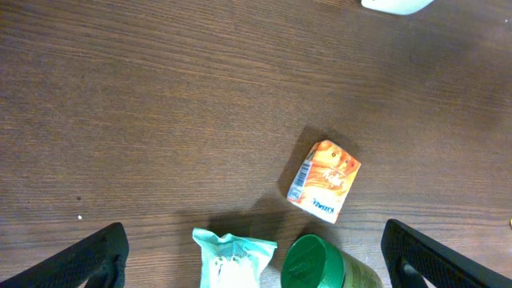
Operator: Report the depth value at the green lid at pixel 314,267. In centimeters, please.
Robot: 24.0 centimeters, roughly.
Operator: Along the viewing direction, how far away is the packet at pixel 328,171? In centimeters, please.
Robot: I'd say 27.4 centimeters.
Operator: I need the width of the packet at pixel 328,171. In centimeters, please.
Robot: Something like 5.8 centimeters.
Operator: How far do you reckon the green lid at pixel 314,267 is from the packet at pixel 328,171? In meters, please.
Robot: Just about 0.095 meters.
